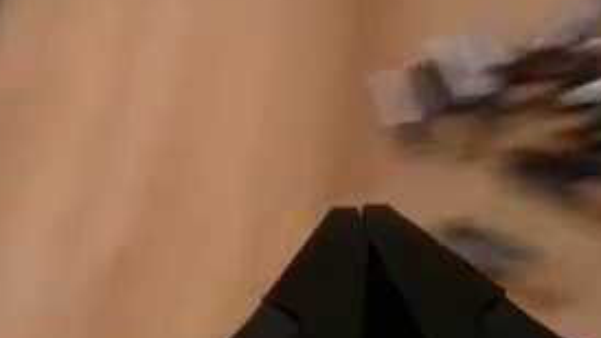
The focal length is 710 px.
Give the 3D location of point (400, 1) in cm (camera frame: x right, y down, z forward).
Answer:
(5.0, -8.5, 35.6)

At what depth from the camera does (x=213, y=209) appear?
0.325 m

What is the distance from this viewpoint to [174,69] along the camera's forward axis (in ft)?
1.240

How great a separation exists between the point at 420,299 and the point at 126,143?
30.3cm

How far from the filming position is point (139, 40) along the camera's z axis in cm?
39.9

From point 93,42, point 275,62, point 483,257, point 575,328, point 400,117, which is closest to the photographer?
point 575,328

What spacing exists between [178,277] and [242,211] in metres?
0.040

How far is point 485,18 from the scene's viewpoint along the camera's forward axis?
0.335 m

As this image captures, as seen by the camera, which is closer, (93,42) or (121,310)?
(121,310)

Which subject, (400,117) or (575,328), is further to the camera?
(400,117)

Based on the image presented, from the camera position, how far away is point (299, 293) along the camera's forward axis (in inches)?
3.06

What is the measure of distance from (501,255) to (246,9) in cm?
19.6

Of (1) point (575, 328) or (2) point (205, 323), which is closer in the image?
(1) point (575, 328)

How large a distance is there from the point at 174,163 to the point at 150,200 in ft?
0.072

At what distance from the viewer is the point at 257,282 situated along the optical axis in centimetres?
29.9

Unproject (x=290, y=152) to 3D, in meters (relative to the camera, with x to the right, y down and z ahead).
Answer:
(-0.005, -0.008, 0.328)

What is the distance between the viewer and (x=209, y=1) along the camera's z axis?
0.398 meters

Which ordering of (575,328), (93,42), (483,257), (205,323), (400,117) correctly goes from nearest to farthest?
(575,328), (483,257), (205,323), (400,117), (93,42)

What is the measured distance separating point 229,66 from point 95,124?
7.8 centimetres

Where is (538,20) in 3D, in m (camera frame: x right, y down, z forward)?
(0.110, -0.069, 0.326)

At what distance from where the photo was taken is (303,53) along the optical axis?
356 millimetres

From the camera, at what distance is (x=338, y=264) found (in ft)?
0.280

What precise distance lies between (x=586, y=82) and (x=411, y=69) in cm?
7.7
